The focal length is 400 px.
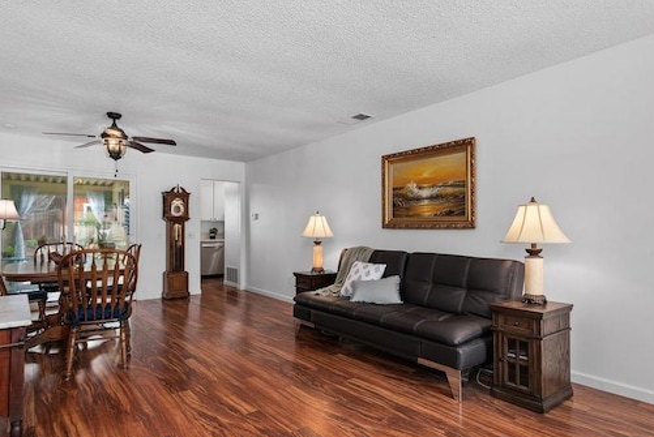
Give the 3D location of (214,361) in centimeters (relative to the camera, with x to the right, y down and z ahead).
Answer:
(-101, 129, 347)

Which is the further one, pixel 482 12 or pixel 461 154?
pixel 461 154

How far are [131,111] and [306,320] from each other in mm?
3063

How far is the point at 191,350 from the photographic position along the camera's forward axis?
12.4 ft

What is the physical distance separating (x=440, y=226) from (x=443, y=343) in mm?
1600

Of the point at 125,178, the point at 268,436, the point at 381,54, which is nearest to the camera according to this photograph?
the point at 268,436

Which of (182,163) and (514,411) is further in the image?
(182,163)

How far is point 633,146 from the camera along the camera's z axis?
2.95m

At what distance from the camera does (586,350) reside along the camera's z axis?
3.12 m

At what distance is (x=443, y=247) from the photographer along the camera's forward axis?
13.9 ft

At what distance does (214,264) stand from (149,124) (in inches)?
193

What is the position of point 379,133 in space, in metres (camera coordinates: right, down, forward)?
(0.65, -1.05, 5.01)

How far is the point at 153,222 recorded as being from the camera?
664 centimetres

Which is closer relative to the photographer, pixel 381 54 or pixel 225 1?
pixel 225 1

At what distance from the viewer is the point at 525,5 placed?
2.50 m

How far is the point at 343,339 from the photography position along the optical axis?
13.7 feet

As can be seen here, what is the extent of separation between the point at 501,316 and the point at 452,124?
2110 mm

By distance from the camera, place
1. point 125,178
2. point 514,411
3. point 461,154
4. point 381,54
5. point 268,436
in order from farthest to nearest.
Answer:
point 125,178 > point 461,154 > point 381,54 > point 514,411 > point 268,436

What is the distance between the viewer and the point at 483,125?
389 centimetres

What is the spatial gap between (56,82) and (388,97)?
3143 mm

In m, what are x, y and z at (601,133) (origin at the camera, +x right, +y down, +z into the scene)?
(2.08, -0.64, 3.11)

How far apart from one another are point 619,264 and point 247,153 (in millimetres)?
5445

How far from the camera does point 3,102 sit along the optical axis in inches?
163
